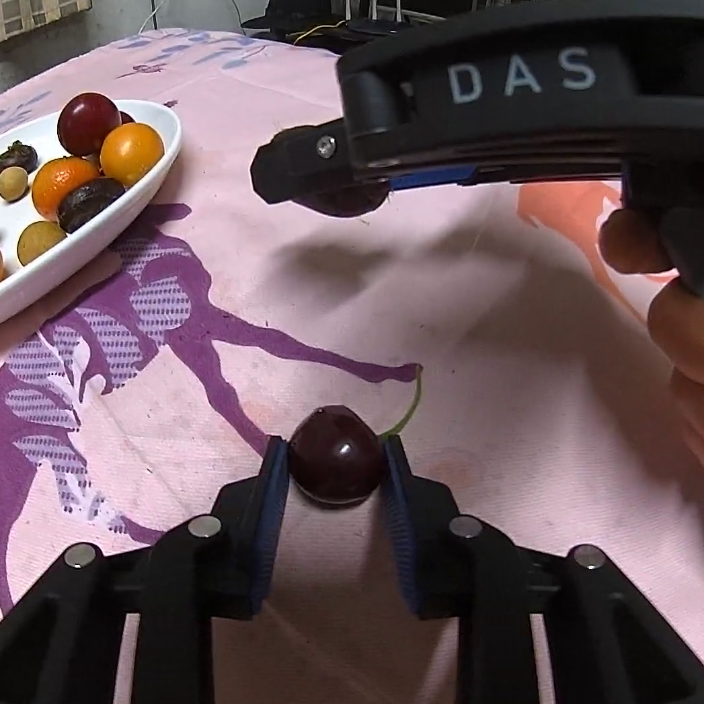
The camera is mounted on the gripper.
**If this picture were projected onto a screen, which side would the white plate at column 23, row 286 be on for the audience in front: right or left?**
Left.

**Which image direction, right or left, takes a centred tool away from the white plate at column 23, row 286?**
Right.

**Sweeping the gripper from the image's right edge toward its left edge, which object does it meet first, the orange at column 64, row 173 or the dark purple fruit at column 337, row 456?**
The dark purple fruit.

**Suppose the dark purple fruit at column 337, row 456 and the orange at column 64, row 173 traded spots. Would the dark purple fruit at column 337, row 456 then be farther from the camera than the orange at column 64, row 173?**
Yes.

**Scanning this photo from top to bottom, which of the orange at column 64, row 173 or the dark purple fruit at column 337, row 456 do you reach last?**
The dark purple fruit.

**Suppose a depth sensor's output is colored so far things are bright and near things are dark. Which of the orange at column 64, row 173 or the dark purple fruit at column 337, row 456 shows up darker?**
The dark purple fruit.

